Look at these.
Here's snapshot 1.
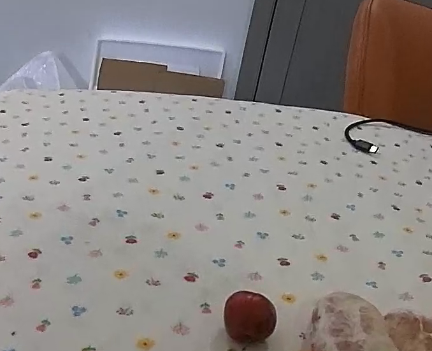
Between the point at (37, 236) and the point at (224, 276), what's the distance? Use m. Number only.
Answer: 0.111
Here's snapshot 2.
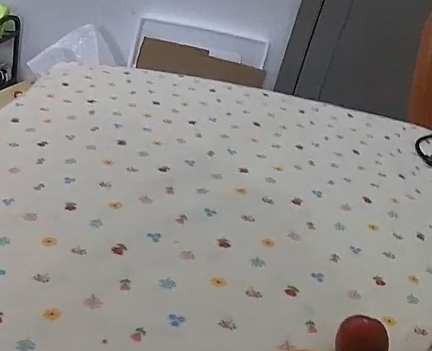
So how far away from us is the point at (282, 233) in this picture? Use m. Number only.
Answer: 0.269
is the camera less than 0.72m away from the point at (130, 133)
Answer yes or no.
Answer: yes
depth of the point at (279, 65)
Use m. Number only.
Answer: 1.650
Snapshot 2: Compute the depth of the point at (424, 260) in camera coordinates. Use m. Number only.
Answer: 0.273
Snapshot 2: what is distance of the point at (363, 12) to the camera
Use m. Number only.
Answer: 1.522
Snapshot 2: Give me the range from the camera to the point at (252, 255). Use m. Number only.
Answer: 0.246
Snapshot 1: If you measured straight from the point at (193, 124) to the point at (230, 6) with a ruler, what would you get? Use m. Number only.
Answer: 1.280
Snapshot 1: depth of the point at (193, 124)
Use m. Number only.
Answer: 0.436
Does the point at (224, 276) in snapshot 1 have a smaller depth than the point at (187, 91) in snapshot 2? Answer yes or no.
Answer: yes
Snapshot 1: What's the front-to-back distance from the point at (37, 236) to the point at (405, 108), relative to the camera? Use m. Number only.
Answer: 0.372
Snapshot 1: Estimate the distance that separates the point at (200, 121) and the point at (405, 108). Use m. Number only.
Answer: 0.339
